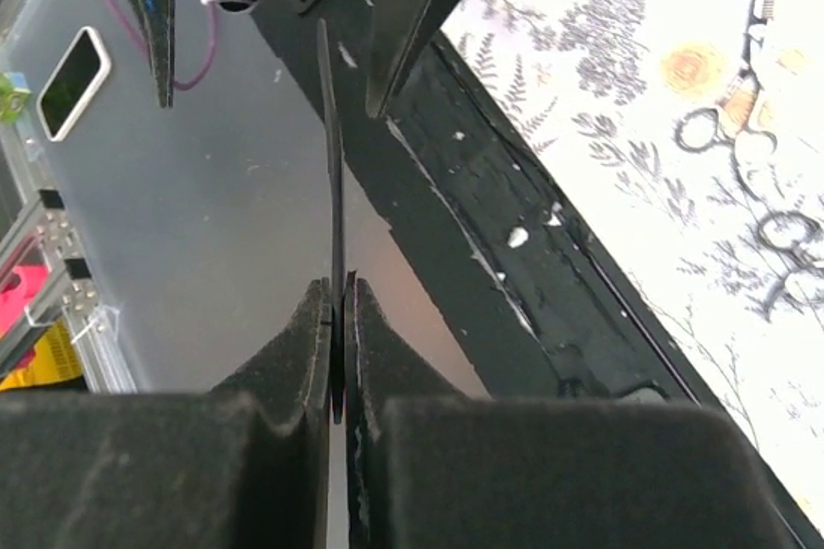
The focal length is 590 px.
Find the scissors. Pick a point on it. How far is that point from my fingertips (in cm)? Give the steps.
Where the fingertips would meet: at (340, 290), depth ≈ 14.9 cm
Scissors: at (791, 233), depth ≈ 34.2 cm
Ahead = object depth - fingertip depth = 34.2 - 14.9 = 19.3 cm
Right of the fingertips ≈ 26.2 cm
Down from the fingertips ≈ -0.8 cm
Straight-line distance = √(ahead² + right² + down²) = √(19.3² + 26.2² + (-0.8)²) = 32.6 cm
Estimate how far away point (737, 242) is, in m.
0.357
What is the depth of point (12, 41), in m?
0.856
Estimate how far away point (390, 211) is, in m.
0.493
